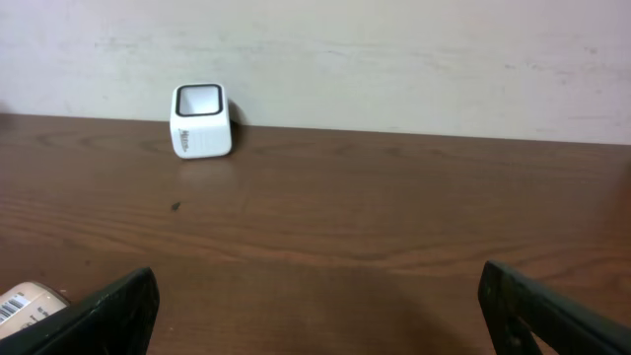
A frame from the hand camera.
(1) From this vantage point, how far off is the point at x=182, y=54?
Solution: approx. 54.8 cm
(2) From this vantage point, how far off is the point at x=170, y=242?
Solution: approx. 34.1 cm
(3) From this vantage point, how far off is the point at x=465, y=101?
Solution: approx. 54.7 cm
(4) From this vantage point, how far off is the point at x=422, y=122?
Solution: approx. 57.3 cm
